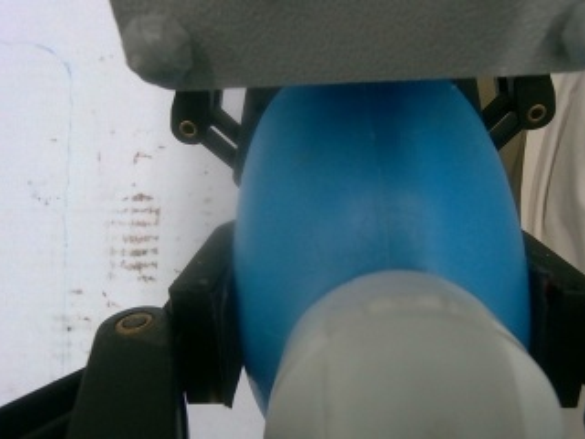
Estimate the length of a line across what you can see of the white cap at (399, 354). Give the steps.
Physical span ≈ 3.4 cm
Edges: (284, 354), (529, 354)
Span in pixels = 529 − 284 = 245 px
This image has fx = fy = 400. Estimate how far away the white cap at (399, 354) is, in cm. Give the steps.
Distance = focal length × physical span / span in pixels = 400 × 3.4 / 245 = 5.6 cm
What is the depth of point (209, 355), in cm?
7.3
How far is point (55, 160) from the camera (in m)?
0.322
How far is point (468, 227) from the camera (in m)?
0.070
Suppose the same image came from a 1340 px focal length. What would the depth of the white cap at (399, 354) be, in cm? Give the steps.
Distance = focal length × physical span / span in pixels = 1340 × 3.4 / 245 = 18.6 cm
